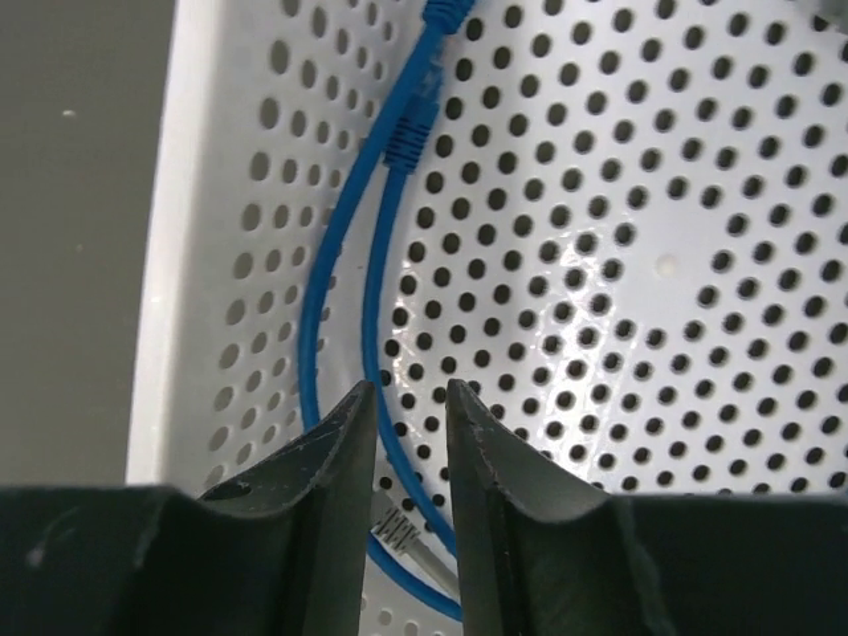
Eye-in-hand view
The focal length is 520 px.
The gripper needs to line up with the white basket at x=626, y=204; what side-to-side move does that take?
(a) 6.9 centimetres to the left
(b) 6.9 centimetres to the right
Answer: (b) 6.9 centimetres to the right
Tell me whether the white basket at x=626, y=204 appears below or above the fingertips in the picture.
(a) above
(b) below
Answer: (a) above
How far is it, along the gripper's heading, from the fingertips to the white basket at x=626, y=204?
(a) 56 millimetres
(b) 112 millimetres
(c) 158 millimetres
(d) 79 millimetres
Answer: (a) 56 millimetres
